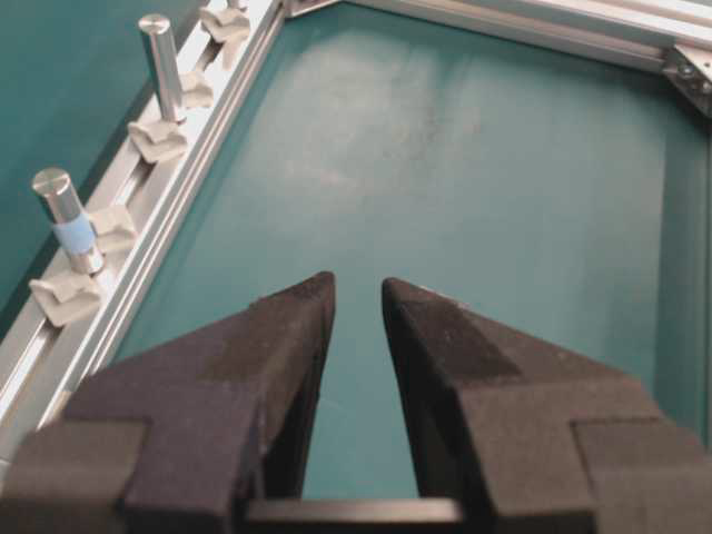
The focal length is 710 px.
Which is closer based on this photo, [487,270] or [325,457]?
[325,457]

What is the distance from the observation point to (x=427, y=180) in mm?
345

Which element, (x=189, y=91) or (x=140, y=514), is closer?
(x=140, y=514)

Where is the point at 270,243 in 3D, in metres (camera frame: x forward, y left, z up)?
(0.320, 0.033, 0.009)

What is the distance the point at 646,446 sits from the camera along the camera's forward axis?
68 millimetres

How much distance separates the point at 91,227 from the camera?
278 mm

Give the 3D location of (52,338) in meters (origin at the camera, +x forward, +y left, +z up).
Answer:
(0.268, 0.110, -0.029)

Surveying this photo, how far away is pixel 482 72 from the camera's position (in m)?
0.388

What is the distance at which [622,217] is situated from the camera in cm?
34.0

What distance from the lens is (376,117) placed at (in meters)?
0.365

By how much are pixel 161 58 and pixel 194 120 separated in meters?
0.039

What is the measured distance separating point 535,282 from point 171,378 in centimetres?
25.9

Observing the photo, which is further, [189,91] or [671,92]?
[671,92]

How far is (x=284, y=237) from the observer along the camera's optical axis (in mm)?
322

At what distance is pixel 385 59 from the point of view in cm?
38.9

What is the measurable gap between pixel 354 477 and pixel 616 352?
0.125m

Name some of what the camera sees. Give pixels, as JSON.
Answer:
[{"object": "blue band", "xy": [72, 229]}]

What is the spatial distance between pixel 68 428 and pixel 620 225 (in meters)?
0.313
